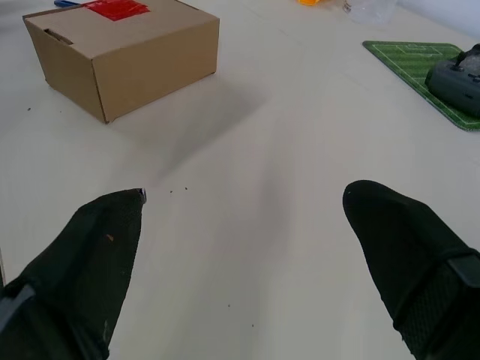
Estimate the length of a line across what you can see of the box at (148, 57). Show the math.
True size ≈ 17.4 cm
Opposite edges: (43, 71), (217, 49)
Size in pixels = √((217 − 43)² + (71 − 49)²) = 175 px
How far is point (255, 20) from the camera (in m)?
0.516
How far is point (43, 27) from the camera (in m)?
0.245
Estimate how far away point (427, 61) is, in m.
0.472
